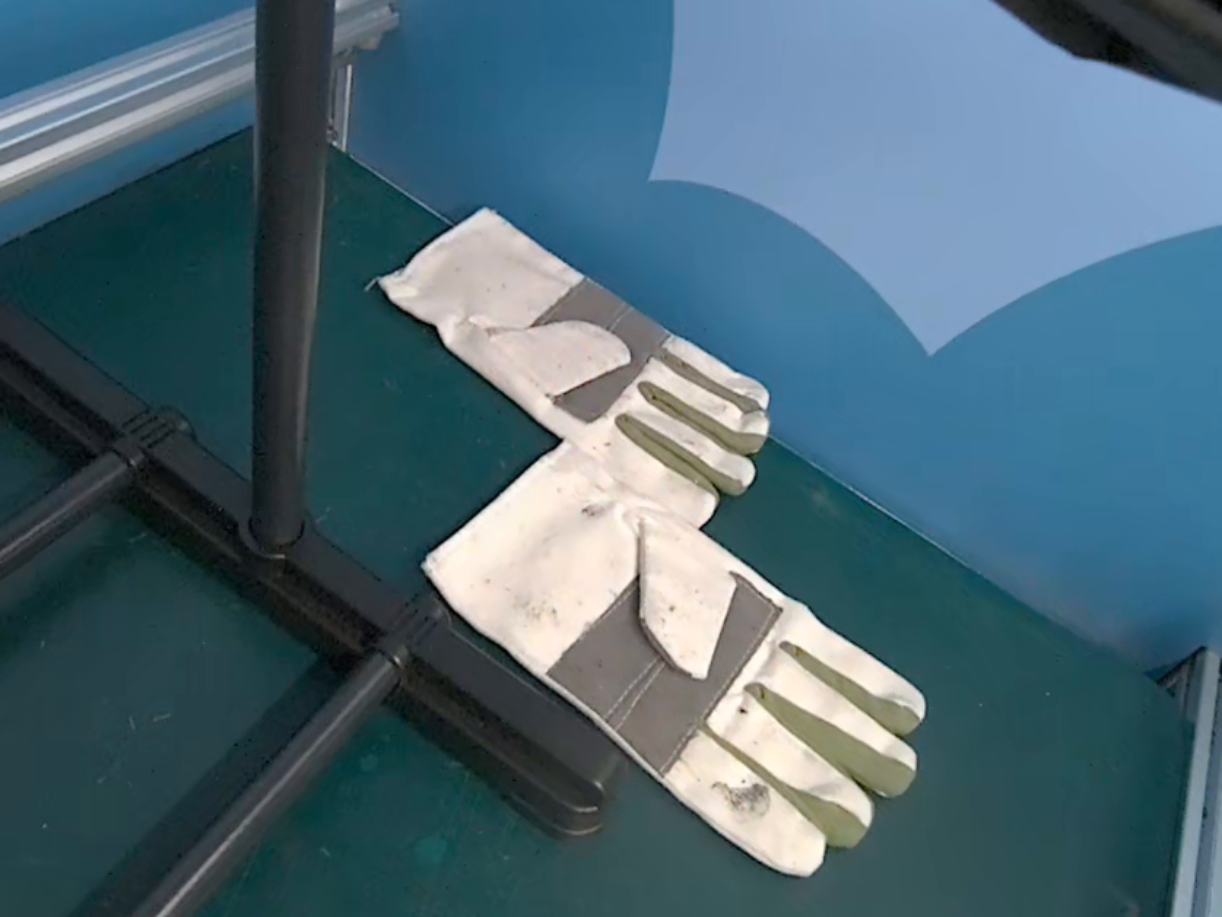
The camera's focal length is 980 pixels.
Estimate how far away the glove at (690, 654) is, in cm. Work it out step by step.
Real span ~ 24.0 cm
Endpoints: (501, 496), (871, 805)
Span in the image = sqrt((871 - 501)**2 + (805 - 496)**2) = 482 px
Distance = focal length * real span / span in the image = 980 * 24.0 / 482 = 48.8 cm
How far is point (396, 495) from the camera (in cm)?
51.3
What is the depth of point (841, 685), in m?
0.527
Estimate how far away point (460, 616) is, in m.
0.487
